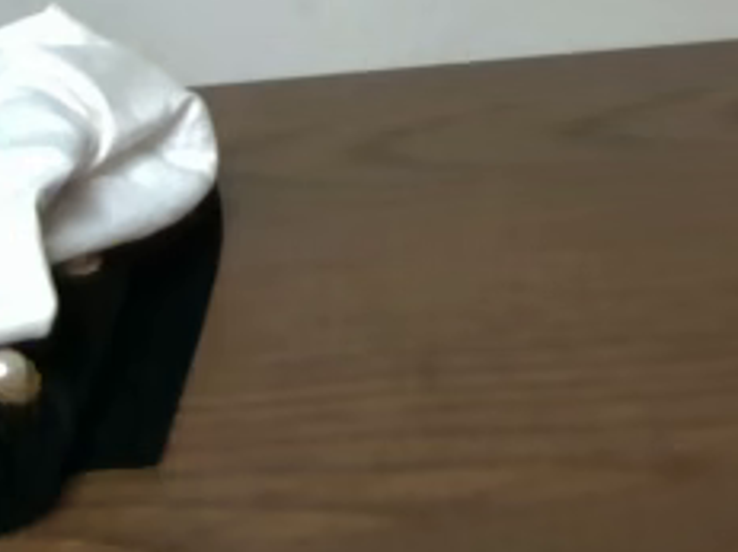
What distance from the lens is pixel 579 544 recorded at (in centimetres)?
31.7

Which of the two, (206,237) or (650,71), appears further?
(650,71)

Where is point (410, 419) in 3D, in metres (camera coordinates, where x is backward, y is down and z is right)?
(-0.369, 0.050, 0.015)

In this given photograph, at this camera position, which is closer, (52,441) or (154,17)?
(52,441)

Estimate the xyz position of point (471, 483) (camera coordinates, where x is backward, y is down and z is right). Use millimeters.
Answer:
(-342, 67, 34)

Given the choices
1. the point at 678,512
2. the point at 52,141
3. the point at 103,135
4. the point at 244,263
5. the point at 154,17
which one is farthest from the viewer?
the point at 154,17

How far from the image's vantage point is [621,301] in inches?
16.41

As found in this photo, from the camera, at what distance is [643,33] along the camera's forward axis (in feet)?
2.05

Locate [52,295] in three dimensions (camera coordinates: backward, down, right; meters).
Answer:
(-0.326, 0.005, -0.094)

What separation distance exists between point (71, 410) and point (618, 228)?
24.7 centimetres

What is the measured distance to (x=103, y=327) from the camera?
37.0cm

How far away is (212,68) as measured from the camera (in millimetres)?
612

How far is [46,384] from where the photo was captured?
334mm

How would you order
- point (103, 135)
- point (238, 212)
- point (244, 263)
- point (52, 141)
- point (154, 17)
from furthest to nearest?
point (154, 17), point (238, 212), point (244, 263), point (103, 135), point (52, 141)

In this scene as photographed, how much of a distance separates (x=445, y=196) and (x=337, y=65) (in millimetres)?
161

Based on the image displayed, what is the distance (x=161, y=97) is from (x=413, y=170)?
136 mm

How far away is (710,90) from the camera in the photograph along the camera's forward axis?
57.5 cm

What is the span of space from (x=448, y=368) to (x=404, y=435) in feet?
0.13

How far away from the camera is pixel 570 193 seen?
0.49m

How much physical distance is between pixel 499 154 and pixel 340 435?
211mm

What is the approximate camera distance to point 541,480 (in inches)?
13.43

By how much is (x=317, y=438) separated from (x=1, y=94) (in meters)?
0.18

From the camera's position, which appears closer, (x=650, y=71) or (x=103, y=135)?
(x=103, y=135)
